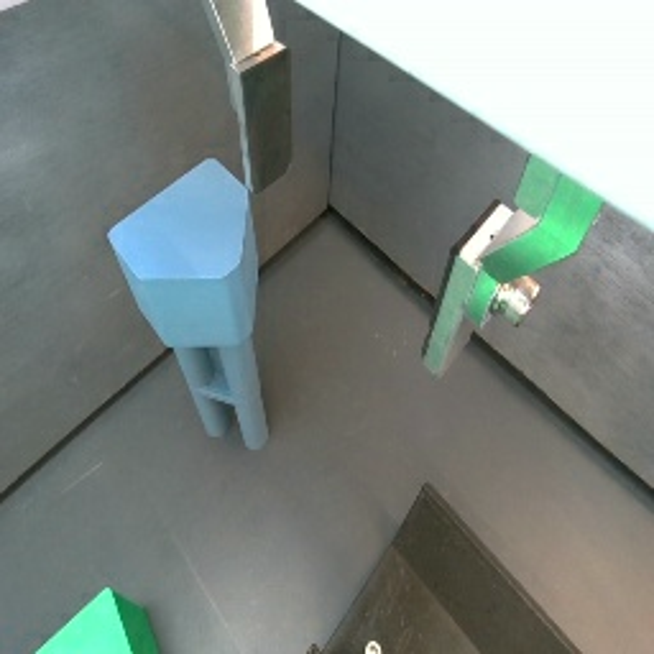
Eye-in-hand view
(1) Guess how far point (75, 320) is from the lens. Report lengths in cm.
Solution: 29.7 centimeters
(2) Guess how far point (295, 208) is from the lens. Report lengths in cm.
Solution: 38.7 centimeters
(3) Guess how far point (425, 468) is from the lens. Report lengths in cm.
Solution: 29.3 centimeters
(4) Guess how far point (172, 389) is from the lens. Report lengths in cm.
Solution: 32.4 centimeters
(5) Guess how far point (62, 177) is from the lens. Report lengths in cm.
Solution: 28.9 centimeters
